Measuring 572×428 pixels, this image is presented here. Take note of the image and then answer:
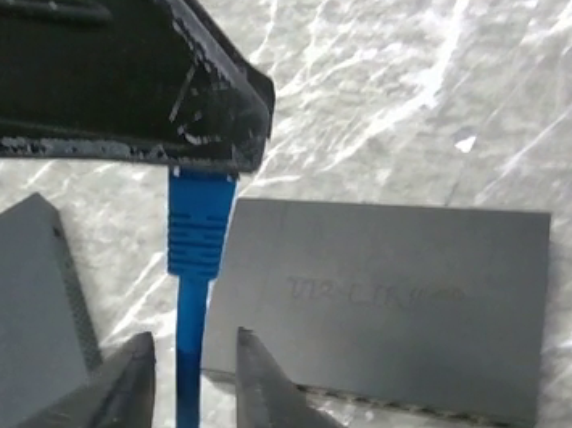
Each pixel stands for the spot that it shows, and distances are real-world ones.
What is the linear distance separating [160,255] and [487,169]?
19.2 cm

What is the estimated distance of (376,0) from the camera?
438 mm

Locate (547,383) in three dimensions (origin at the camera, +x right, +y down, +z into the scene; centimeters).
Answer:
(11.7, 7.7, 29.4)

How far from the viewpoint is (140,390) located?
0.125 m

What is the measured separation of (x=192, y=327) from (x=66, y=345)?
0.773 ft

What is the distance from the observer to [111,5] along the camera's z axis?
10.4 cm

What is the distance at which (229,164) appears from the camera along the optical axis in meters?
0.119

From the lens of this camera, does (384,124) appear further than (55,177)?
No

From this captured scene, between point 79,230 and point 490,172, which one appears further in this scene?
point 79,230

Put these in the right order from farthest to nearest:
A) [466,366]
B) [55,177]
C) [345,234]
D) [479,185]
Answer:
1. [55,177]
2. [479,185]
3. [345,234]
4. [466,366]

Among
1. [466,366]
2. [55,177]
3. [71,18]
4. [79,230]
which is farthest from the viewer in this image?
[55,177]

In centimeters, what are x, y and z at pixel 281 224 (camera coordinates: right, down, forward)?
(-0.3, 0.6, 34.3)

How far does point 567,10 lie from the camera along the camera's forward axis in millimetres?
394

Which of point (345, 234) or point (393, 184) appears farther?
point (393, 184)

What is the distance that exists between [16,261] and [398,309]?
0.764ft

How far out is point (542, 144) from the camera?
13.99 inches

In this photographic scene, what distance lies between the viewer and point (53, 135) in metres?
0.108

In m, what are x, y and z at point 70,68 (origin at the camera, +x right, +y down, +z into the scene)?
(-0.036, -0.025, 0.106)

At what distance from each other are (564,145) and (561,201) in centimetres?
3.4

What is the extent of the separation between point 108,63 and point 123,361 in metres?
0.055

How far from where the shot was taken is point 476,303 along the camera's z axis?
0.975 feet

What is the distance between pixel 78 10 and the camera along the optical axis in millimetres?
102

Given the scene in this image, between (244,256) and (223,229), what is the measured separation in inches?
8.39
